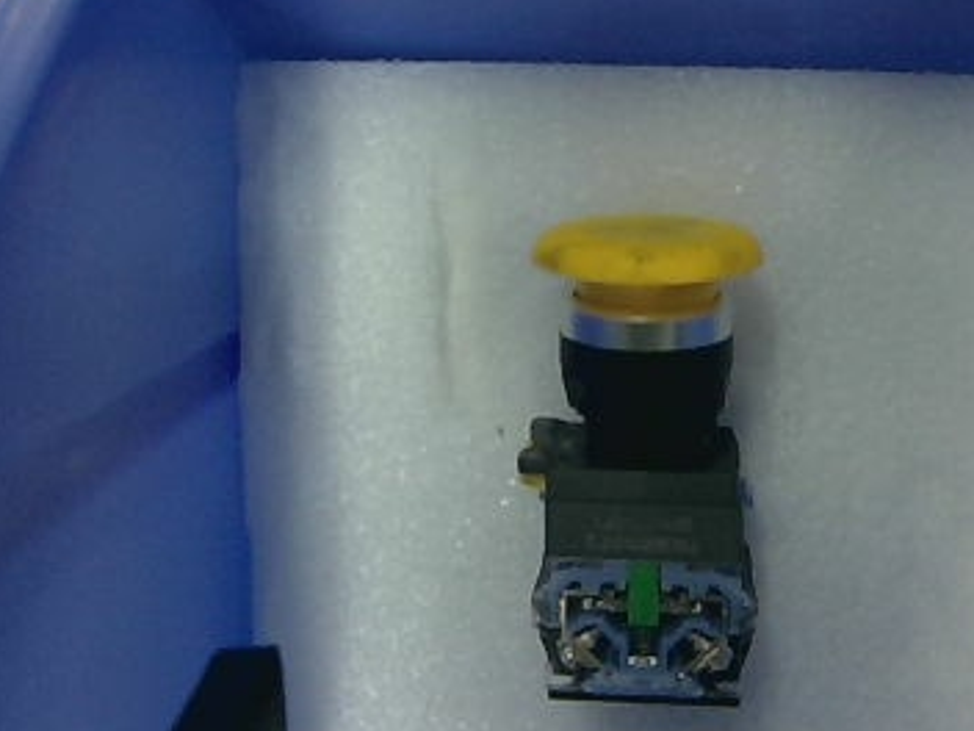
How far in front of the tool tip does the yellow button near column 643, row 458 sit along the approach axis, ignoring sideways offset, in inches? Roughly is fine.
Around 2 inches
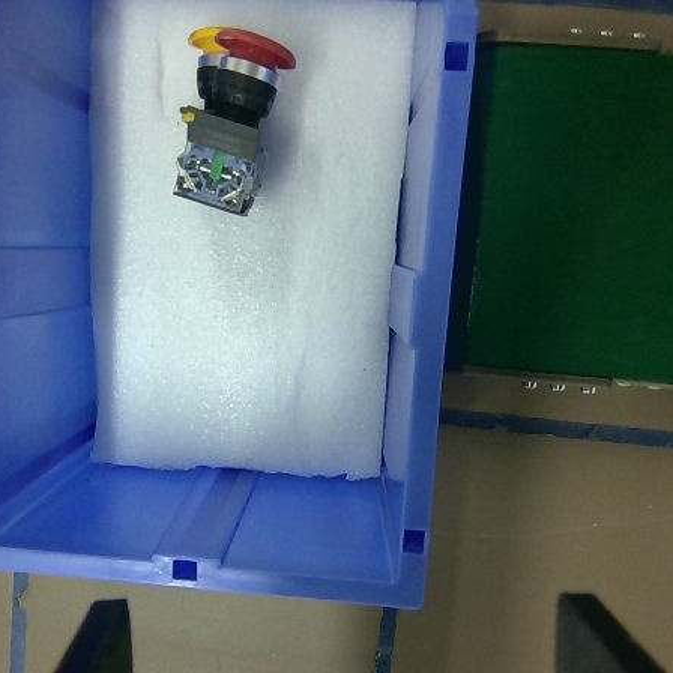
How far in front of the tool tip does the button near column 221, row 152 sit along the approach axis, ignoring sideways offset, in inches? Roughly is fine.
Around 7 inches
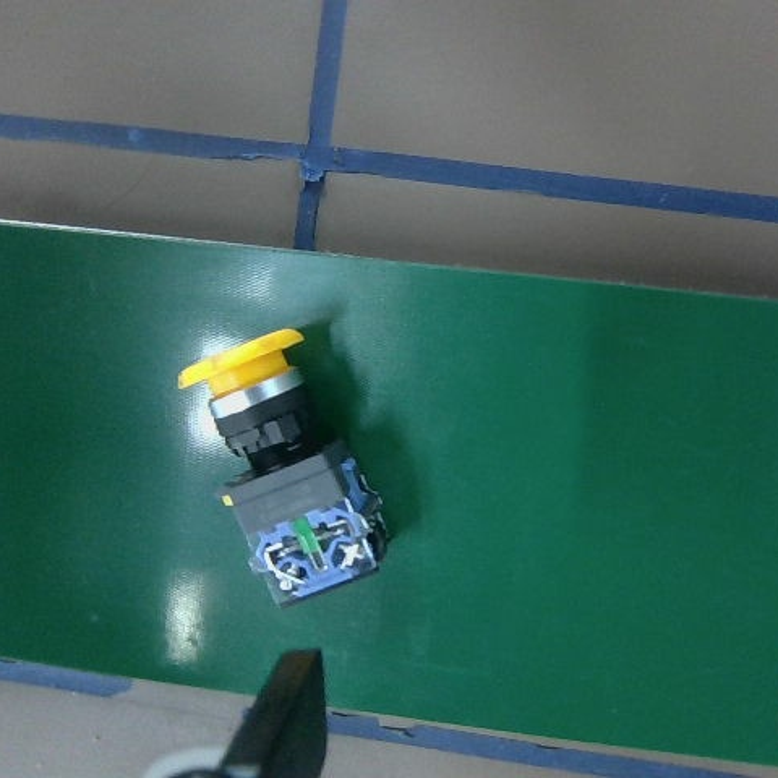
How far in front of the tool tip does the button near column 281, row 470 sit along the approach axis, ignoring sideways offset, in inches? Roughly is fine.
Around 3 inches
